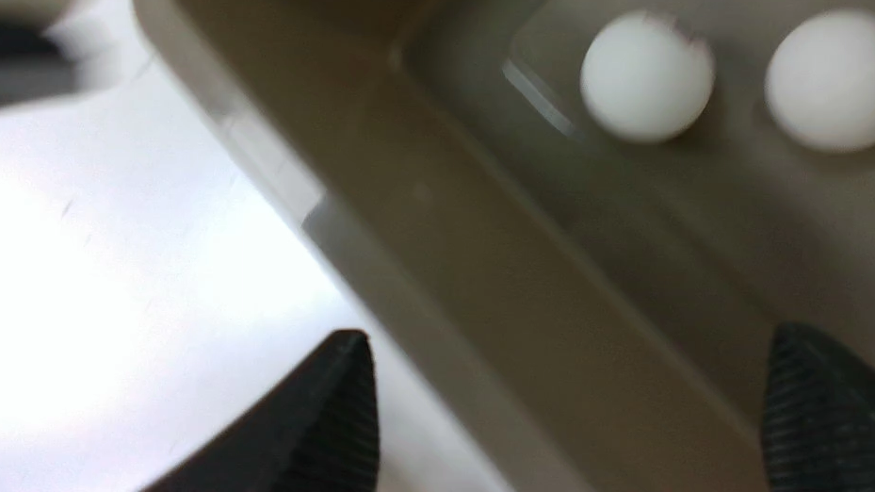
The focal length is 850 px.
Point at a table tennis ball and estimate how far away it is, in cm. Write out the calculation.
Pixel: (649, 66)
Edges: (593, 42), (698, 116)
Size in pixels = √((698 − 593)² + (116 − 42)²) = 128 px
Physical size ≈ 3.9 cm
Distance = focal length × physical size ÷ size in pixels = 850 × 3.9 ÷ 128 = 25.9 cm
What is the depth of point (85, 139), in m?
0.364
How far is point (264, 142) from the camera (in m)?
0.223
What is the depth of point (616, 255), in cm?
28.0
